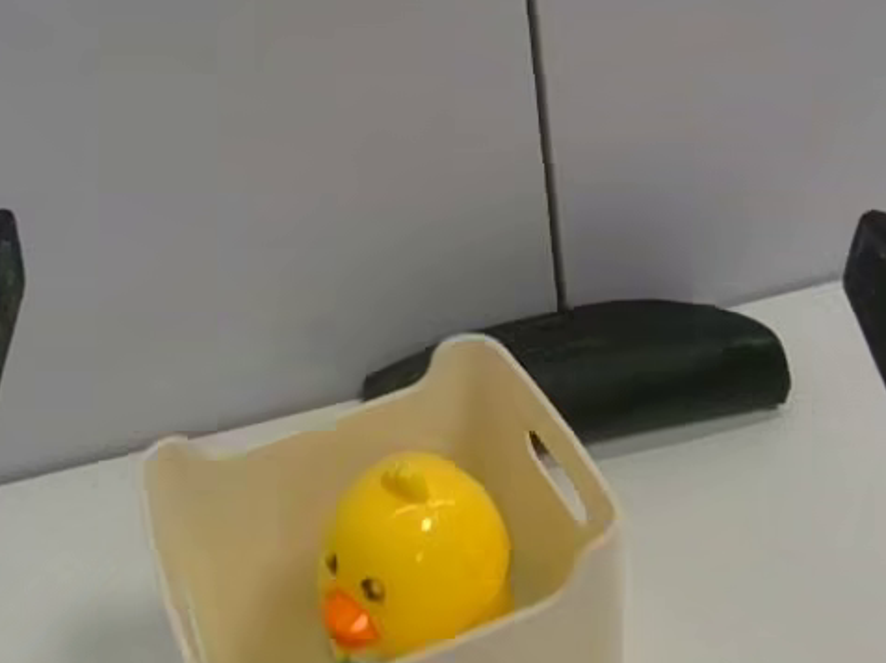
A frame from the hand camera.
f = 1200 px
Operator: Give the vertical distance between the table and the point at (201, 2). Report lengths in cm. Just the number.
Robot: 20
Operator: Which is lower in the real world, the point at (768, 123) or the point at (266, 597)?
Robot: point at (266, 597)
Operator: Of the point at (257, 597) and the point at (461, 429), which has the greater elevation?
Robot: point at (461, 429)
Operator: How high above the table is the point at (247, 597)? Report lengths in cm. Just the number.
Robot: 7
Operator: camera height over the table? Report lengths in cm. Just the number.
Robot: 36
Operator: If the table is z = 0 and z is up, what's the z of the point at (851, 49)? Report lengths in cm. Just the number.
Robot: 12
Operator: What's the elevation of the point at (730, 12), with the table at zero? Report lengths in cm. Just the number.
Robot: 15
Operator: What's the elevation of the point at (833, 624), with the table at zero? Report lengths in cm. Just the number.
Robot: 0
